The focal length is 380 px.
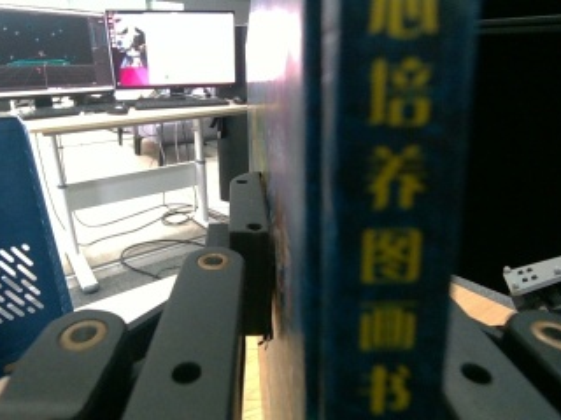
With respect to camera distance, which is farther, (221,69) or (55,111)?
(221,69)

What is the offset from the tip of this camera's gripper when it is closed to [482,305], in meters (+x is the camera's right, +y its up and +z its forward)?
(0.281, -0.127, 0.437)

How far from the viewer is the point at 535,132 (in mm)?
1112

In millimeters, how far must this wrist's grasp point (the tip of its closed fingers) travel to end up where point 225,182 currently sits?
2220

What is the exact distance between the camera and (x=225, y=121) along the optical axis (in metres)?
2.083

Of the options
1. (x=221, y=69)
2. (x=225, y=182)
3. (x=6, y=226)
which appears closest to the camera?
(x=6, y=226)

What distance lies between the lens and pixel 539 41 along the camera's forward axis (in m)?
1.054

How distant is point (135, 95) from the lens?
1894 millimetres

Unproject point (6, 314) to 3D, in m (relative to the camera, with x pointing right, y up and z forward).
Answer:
(-0.303, -0.116, 0.398)

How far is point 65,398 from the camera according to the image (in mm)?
47

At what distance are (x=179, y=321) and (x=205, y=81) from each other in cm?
204.6

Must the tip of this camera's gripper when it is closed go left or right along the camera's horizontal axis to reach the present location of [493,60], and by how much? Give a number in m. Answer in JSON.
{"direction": "right", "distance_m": 0.621}

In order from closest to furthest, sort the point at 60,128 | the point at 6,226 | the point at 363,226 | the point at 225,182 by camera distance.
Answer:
the point at 363,226, the point at 6,226, the point at 60,128, the point at 225,182

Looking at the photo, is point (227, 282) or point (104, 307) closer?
point (227, 282)

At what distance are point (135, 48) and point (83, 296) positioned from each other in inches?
47.58

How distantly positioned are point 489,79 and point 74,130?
1.392 metres

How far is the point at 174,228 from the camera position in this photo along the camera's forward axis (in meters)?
2.306

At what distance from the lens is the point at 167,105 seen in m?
1.701

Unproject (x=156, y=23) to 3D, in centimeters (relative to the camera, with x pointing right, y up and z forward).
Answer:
(-60.4, 91.2, 181.4)

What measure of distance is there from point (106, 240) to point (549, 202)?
204.8cm

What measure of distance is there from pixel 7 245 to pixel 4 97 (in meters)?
1.464

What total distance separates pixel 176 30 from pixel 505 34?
1420 mm

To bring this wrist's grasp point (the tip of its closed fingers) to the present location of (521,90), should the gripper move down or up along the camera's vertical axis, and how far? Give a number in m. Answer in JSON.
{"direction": "up", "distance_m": 0.346}

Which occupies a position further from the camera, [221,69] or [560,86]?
[221,69]

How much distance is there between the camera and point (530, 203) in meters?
1.172

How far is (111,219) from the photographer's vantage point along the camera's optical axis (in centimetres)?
235.1

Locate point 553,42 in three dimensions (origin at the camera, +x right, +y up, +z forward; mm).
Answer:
(708, 436, 1033)
